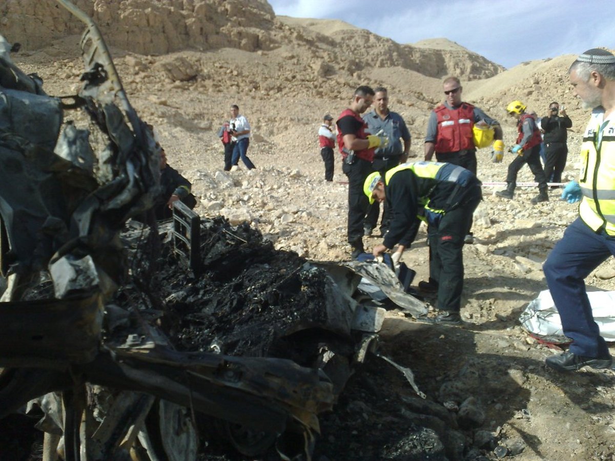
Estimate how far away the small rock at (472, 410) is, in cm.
355.1
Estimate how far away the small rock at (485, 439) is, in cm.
337.3
